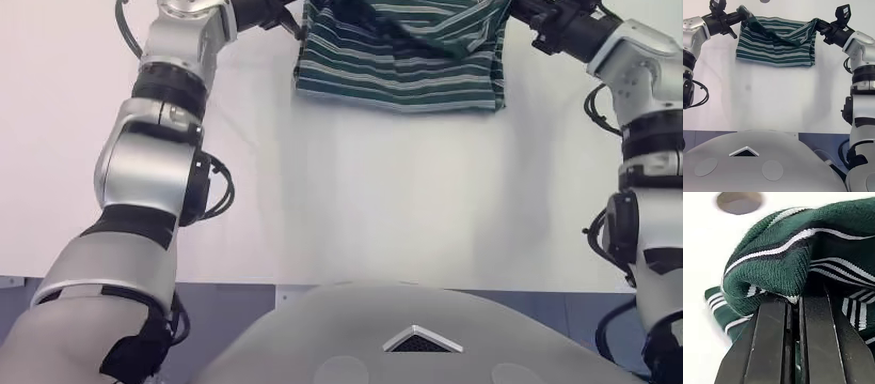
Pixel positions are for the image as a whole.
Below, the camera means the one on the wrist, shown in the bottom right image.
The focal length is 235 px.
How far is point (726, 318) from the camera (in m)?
0.164
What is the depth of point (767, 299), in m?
0.081
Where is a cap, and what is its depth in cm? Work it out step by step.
Position in the image: (738, 200)
Endpoints: (715, 201), (764, 201)
Size in the image = 764 - 715 = 49 px
True size ~ 5.9 cm
Depth = focal length * true size / size in the image = 235 * 5.9 / 49 = 28.3 cm
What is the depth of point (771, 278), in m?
0.080
